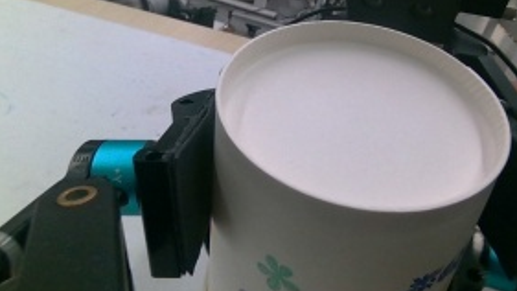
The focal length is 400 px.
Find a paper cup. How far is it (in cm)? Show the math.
Location: (363, 140)
Edge pixels: (218, 178), (495, 178)
Apparent size = 495 − 218 = 277 px
True size ≈ 5.3 cm
Distance = focal length × true size / apparent size = 400 × 5.3 / 277 = 7.7 cm
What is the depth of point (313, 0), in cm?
324.6
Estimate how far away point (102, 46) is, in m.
0.42
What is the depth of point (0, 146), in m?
0.27
